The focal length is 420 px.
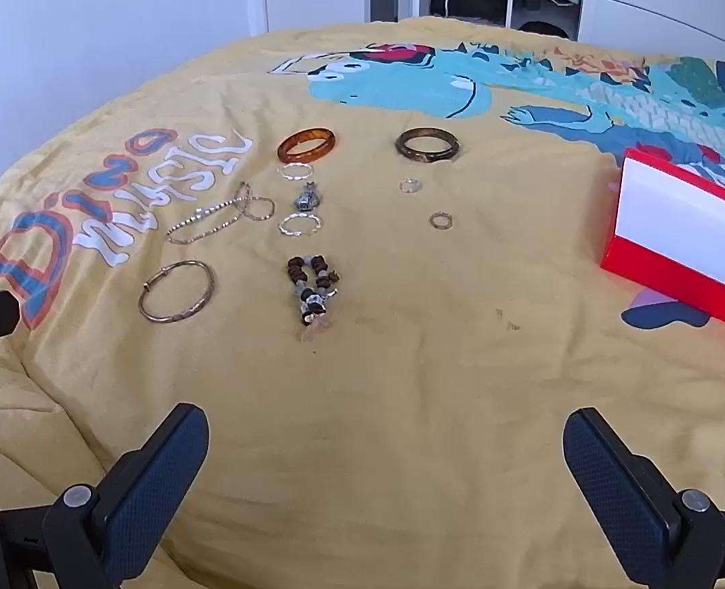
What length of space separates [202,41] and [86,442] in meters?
2.300

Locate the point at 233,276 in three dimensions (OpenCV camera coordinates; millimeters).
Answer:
(-107, -14, 335)

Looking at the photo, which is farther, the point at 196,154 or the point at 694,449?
the point at 196,154

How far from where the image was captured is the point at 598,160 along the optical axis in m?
0.457

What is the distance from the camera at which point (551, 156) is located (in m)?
0.466

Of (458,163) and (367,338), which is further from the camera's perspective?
(458,163)

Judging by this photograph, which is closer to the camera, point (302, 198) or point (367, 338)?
point (367, 338)

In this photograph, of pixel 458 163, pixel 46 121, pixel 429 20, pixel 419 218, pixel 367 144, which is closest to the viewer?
pixel 419 218

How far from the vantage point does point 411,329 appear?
0.291m

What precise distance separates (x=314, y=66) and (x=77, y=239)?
0.618m

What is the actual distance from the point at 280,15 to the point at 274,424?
250.6cm

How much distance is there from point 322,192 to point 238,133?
0.693 feet

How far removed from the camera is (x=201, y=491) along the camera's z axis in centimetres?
20.8

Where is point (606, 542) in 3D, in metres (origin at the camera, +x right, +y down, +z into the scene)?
(0.134, 0.140, 0.174)

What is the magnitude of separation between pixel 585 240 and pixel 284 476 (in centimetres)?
32.6

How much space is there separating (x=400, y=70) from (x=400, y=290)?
0.601m

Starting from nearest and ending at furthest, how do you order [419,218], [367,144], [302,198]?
1. [419,218]
2. [302,198]
3. [367,144]

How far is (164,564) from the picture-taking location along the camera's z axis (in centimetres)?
17.1

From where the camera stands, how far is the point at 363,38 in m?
0.997

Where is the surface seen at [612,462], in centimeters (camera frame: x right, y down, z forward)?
(5.2, 3.6, 7.1)

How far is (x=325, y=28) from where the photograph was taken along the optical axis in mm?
1173

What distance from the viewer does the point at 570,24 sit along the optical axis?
1541mm

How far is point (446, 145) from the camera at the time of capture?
0.496 meters
